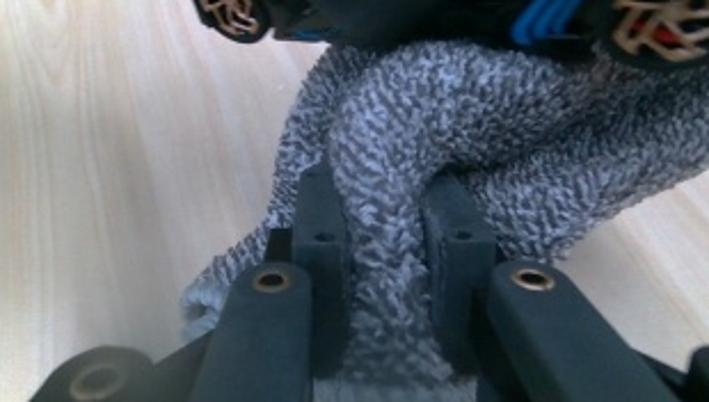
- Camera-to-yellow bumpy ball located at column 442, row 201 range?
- yellow bumpy ball not visible
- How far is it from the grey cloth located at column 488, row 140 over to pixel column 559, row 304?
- ~3.3 cm
